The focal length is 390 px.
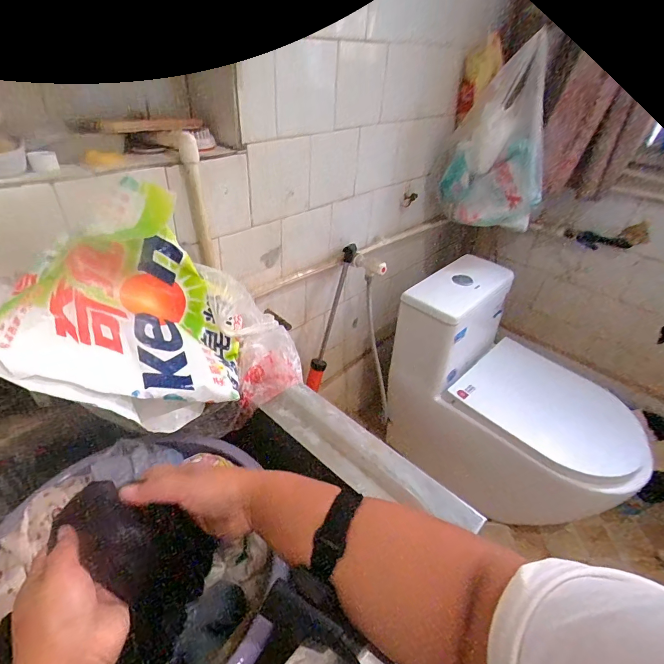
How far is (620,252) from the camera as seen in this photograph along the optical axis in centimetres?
115.0

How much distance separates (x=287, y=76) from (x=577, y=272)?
99.1 centimetres

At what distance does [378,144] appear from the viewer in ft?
2.790

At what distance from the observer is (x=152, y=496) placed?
0.355 m

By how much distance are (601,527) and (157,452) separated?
1.231m

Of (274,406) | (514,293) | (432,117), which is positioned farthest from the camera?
(514,293)

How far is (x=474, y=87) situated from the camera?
869 mm

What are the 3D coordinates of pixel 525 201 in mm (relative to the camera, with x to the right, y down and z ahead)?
(458, -309, 921)

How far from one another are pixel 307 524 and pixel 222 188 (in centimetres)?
54.6

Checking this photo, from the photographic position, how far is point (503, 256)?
1.205m

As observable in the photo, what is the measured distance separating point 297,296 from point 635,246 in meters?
0.932

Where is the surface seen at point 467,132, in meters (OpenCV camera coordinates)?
(0.317, -0.469, 0.911)

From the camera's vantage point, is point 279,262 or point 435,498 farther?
point 279,262

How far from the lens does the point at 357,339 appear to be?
1200 millimetres

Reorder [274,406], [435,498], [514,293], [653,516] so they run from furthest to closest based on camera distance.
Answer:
[514,293], [653,516], [274,406], [435,498]

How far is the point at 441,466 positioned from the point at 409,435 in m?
0.134

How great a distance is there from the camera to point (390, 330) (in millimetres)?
1096

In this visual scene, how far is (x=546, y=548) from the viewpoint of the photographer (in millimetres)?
1140

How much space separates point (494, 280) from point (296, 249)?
565 millimetres

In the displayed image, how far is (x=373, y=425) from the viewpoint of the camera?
1320 mm

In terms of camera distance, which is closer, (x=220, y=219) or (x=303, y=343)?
(x=220, y=219)

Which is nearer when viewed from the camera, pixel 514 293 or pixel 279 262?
pixel 279 262

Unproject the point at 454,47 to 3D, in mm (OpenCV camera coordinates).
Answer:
(272, -633, 863)
